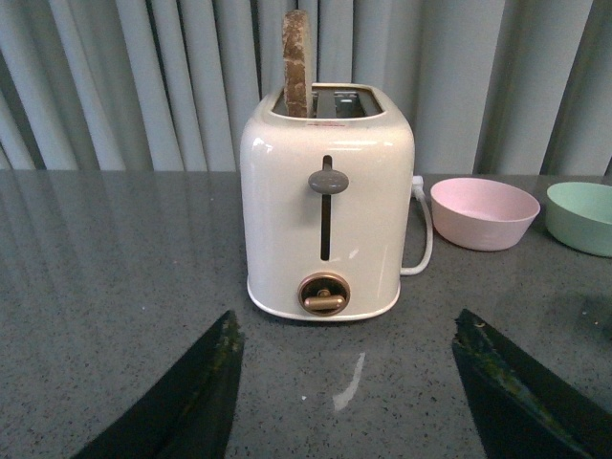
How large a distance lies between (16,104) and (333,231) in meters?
0.627

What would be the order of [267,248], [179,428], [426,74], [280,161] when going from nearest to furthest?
[179,428] → [280,161] → [267,248] → [426,74]

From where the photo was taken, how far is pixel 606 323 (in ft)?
1.043

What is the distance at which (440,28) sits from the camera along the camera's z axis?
20.55 inches

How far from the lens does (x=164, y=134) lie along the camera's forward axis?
60.7 centimetres

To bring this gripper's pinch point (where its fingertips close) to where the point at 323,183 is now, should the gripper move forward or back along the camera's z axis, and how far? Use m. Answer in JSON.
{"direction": "forward", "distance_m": 0.116}

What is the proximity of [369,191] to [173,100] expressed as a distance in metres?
0.447

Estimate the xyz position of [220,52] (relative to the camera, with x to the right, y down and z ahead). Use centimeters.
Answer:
(-12.2, -26.2, 54.4)

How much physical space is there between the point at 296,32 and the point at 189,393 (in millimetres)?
280

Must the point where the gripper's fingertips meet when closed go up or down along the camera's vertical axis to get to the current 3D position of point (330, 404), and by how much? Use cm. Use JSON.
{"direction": "down", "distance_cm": 9.0}

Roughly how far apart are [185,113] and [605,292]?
575 millimetres

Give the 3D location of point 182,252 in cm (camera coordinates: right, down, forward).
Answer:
(-13.4, 1.9, 41.4)

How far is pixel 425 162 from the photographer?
0.629 m

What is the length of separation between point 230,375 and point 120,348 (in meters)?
0.245

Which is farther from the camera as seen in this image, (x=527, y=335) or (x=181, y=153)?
(x=181, y=153)

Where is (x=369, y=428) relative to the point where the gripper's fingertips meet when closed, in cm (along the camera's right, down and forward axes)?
(3.1, 9.9, 13.4)

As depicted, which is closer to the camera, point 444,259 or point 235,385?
point 235,385

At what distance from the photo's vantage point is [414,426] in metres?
0.236

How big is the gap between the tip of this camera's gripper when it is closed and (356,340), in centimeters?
21.1

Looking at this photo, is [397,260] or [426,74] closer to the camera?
[397,260]

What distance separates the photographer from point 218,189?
1.859 feet

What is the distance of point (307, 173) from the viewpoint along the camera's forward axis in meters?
0.241

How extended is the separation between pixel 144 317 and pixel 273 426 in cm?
15.4

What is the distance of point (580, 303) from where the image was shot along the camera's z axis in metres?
0.341

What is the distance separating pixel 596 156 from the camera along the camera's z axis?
0.605m

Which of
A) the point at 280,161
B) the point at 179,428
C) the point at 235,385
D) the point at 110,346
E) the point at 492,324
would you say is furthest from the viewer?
the point at 492,324

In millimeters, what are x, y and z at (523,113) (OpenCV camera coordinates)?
(330, -185, 573)
